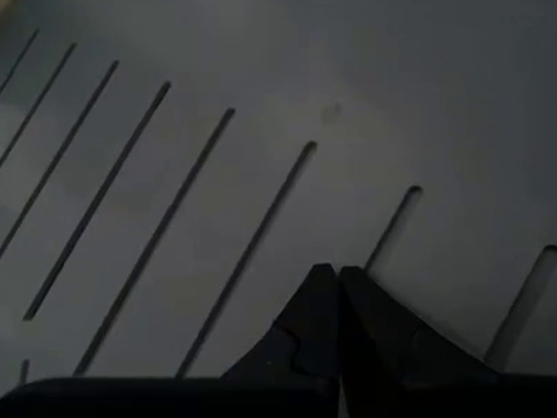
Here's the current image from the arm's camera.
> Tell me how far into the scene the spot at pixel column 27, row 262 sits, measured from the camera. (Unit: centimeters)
The spot at pixel column 27, row 262 sits about 17.8 centimeters away.
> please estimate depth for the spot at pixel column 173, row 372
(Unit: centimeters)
It's about 13.8 centimeters away.
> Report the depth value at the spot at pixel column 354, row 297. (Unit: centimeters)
8.6 centimeters from the camera.
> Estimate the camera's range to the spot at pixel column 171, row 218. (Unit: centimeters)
I'd say 15.4 centimeters.
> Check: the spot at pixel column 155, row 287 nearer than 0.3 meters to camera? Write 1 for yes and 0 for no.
1
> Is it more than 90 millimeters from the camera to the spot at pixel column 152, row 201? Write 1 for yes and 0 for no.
1
